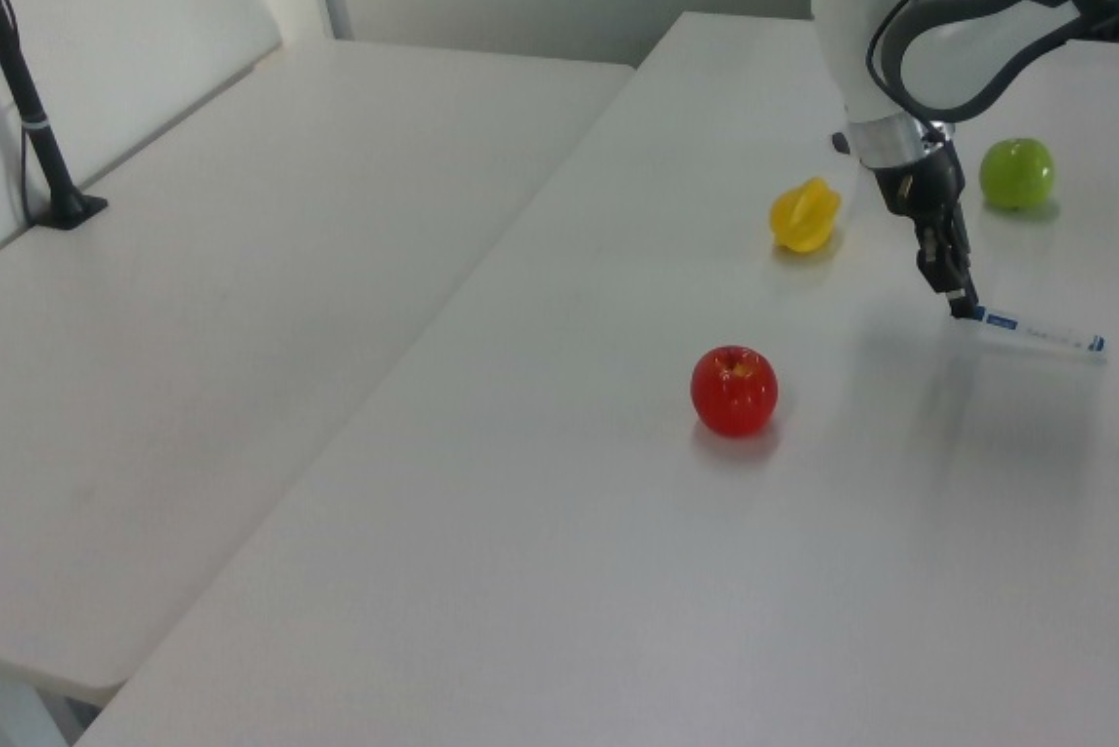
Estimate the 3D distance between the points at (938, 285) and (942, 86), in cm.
25.3
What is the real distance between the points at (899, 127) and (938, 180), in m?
0.066
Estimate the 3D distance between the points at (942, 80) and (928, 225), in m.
0.204
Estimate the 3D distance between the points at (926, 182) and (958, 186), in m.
0.034
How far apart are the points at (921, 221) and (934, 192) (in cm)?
3.0
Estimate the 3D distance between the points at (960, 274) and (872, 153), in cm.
15.1
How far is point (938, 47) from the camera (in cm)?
90.2
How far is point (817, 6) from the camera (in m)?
1.024
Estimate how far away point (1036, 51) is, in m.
0.890
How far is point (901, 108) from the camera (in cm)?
103.6
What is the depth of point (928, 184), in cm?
107.1
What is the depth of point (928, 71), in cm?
91.2
